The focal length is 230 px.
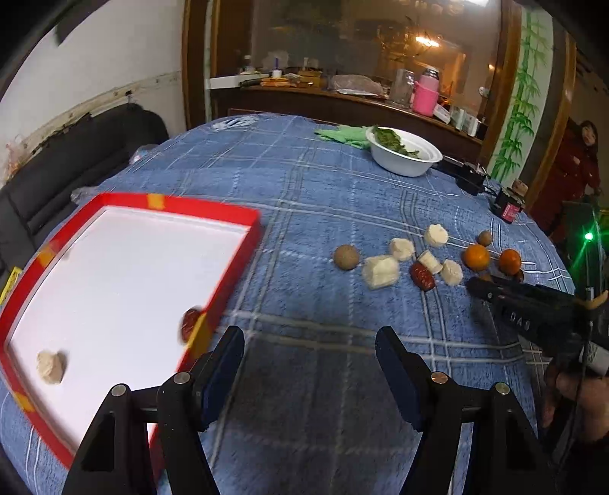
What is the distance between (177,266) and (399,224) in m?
0.247

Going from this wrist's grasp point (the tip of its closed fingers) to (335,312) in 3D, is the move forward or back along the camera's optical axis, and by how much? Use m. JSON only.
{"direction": "forward", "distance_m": 0.045}

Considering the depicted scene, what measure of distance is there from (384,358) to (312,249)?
141 mm

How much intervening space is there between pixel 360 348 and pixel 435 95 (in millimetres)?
809

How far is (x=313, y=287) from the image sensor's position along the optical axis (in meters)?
0.189

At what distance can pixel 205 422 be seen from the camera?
2.30 inches

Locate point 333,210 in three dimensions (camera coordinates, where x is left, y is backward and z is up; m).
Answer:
(-0.032, -0.266, 0.070)

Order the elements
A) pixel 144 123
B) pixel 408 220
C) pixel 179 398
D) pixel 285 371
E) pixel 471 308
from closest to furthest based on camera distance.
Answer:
1. pixel 179 398
2. pixel 285 371
3. pixel 471 308
4. pixel 408 220
5. pixel 144 123

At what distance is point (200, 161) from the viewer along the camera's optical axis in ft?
1.117

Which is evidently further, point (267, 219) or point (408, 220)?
point (408, 220)

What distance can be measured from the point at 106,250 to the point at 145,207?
72 millimetres

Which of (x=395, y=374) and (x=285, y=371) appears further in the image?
(x=285, y=371)

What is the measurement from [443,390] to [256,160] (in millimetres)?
384

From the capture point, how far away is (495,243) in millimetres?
268

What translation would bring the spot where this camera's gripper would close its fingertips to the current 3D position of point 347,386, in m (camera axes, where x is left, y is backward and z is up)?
(-0.027, -0.006, -0.040)

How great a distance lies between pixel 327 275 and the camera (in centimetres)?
19.9

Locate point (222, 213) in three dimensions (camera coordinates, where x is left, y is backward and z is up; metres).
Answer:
(0.082, -0.216, 0.056)

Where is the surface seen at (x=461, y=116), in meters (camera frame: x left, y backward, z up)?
(-0.495, -0.501, 0.491)

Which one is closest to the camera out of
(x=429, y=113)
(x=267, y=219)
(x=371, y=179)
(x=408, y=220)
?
(x=267, y=219)

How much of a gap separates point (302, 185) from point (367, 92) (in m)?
0.663

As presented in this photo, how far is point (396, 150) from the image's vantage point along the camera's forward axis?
1.191 ft

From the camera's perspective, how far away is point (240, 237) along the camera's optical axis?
0.218 metres

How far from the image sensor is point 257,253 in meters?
0.210

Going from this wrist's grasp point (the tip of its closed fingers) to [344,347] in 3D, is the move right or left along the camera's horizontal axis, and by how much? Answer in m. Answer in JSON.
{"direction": "right", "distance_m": 0.027}

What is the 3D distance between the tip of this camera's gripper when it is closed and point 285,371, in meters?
0.034

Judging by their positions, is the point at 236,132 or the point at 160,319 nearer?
the point at 160,319

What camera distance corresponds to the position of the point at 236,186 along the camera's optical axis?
286 mm
